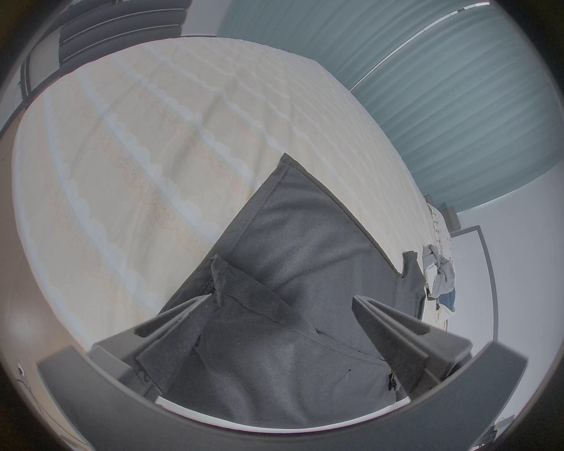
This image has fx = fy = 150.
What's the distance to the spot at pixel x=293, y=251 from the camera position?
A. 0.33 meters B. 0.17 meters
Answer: B
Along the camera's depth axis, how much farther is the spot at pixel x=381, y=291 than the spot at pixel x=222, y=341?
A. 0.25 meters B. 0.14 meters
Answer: B
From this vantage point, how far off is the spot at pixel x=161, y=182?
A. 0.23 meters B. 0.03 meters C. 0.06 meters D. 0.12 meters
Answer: D
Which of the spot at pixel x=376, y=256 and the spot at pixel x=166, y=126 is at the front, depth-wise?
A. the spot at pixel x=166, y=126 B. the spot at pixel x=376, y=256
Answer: A
